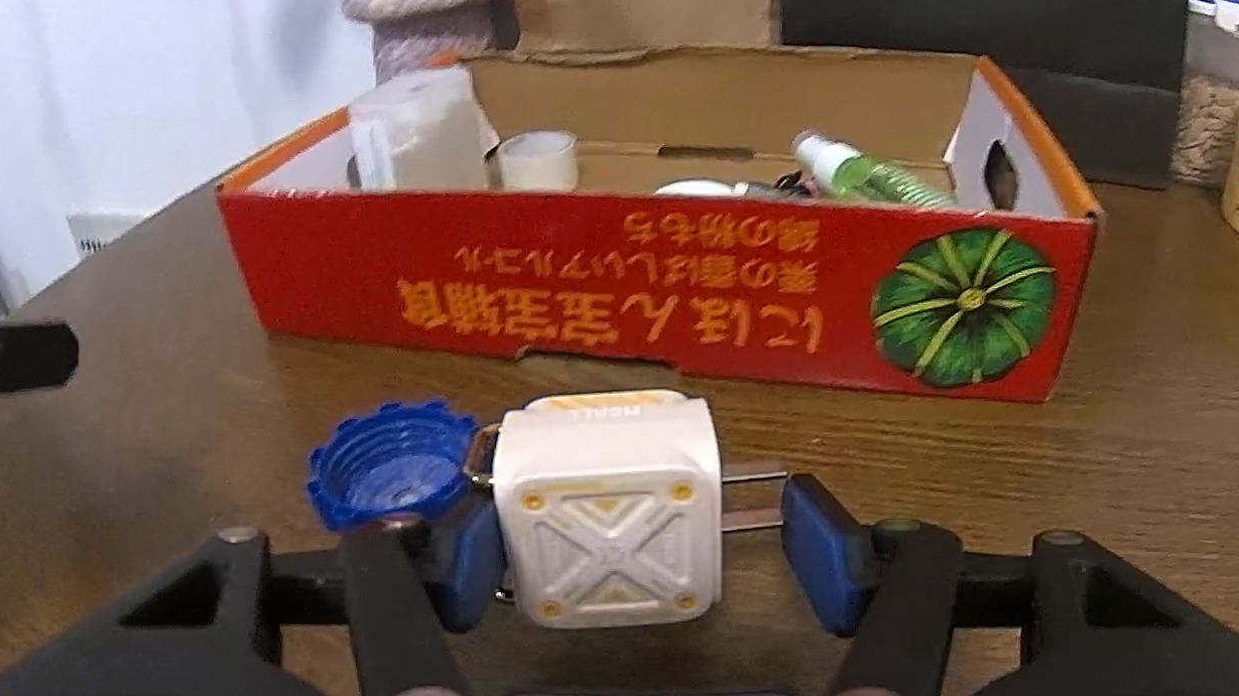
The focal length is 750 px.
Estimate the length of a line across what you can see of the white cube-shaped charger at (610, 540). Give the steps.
Real size: about 4.5 cm
Opposite edges: (601, 394), (616, 628)
Size in pixels = sqrt((616 - 601)^2 + (628 - 394)^2) = 234 px
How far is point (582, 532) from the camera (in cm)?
12.4
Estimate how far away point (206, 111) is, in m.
0.77
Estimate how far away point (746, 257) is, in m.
0.23
